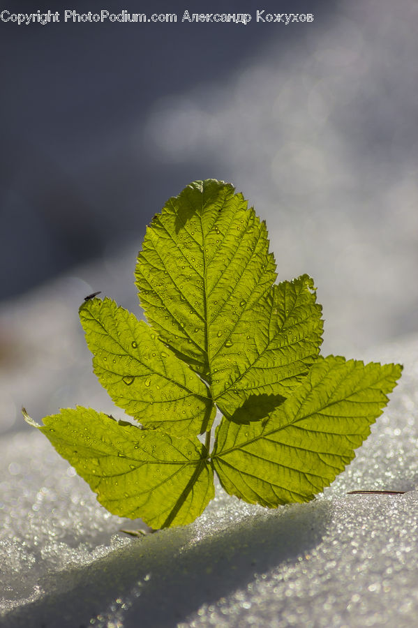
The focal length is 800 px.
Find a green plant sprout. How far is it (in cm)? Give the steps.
Position in the image: (213, 372)
Opposite edges: (199, 514), (233, 188)
Apparent span = √((233 - 199)² + (514 - 188)²) = 328 px
Actual span ≈ 9.0 cm
Depth = focal length × actual span / apparent span = 800 × 9.0 / 328 = 22.0 cm
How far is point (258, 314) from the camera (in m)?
0.217
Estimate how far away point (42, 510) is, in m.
0.289
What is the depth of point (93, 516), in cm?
28.6
